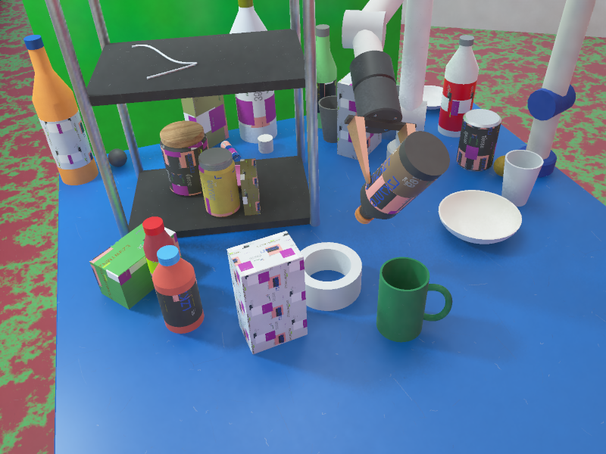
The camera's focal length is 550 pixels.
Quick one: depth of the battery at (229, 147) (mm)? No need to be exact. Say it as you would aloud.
One thousand two hundred twenty-six millimetres

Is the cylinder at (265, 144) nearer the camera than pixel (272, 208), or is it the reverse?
Pixel (272, 208)

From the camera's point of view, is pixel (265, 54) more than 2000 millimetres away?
No

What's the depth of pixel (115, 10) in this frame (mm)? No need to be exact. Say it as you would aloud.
One thousand four hundred nine millimetres

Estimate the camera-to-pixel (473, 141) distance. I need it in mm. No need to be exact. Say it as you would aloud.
One thousand one hundred ten millimetres

